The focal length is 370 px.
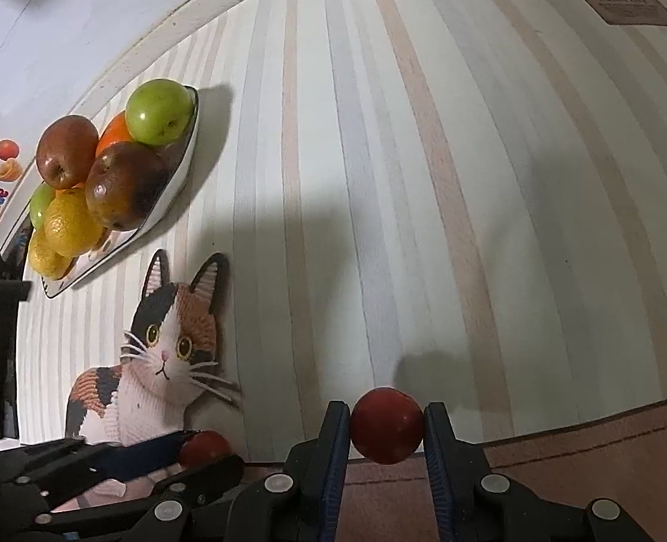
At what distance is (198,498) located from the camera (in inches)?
5.07

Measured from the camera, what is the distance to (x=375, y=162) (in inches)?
7.77

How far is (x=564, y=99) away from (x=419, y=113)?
84 millimetres

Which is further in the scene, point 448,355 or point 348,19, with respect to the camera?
point 348,19

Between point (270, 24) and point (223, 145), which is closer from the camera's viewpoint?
point (223, 145)

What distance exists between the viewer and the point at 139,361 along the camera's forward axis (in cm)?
24.3

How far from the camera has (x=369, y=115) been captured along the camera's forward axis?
0.210 metres

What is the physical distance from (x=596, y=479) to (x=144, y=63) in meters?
0.622

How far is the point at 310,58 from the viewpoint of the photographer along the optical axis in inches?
10.02

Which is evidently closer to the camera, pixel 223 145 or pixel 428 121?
pixel 428 121

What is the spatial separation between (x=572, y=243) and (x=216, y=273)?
0.653 ft

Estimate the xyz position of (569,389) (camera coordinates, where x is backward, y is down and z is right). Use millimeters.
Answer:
(-124, 47, 96)

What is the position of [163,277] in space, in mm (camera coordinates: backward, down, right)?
(-252, 2, -125)

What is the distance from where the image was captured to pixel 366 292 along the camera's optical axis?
177mm

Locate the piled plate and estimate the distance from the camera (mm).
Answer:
(188,152), 244 mm

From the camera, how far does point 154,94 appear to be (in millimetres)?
230

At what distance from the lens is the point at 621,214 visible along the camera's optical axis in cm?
13.2

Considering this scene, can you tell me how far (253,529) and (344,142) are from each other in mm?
200
